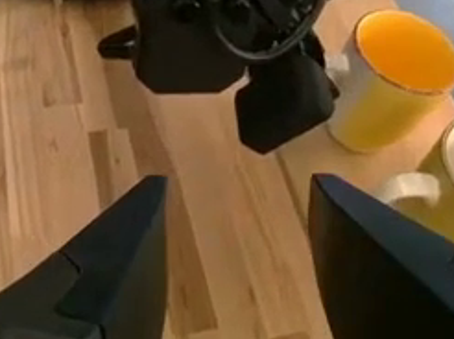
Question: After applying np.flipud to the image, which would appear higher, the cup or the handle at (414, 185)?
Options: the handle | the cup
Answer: the handle

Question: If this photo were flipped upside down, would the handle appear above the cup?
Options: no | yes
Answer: yes

